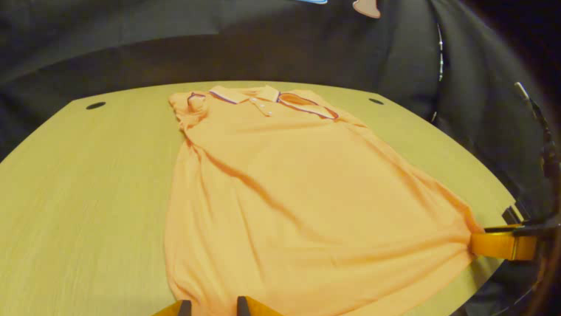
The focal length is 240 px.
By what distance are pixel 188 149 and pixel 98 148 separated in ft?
0.54

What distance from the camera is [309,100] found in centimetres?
53.2

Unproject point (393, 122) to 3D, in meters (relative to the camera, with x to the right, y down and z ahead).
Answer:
(0.335, -0.128, 0.618)

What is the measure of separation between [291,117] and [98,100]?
0.59 m

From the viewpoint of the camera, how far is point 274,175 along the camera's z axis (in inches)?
11.57

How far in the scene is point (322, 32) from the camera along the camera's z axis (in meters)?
0.75

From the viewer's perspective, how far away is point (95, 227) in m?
0.17

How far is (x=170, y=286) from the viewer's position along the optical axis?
0.457 ft

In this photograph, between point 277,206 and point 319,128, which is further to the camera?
point 319,128

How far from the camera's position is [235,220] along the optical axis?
21.9 cm

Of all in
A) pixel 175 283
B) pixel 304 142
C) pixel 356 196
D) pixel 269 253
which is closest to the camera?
pixel 175 283

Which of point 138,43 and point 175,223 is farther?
point 138,43

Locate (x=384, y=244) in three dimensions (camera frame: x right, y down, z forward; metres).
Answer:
(0.115, 0.092, 0.214)

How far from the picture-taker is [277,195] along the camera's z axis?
26.0 centimetres

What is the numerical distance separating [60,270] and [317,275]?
9.31 inches

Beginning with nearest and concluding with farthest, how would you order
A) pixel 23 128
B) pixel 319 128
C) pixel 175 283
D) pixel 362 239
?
pixel 175 283, pixel 362 239, pixel 319 128, pixel 23 128

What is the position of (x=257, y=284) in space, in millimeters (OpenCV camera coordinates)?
(-12, 111, 158)

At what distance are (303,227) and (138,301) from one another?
0.559 feet

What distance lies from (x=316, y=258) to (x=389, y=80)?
1029 mm

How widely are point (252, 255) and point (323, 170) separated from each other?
177 millimetres

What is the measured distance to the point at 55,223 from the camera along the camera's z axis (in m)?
0.16

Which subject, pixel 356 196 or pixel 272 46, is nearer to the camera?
pixel 356 196

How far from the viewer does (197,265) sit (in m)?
0.16
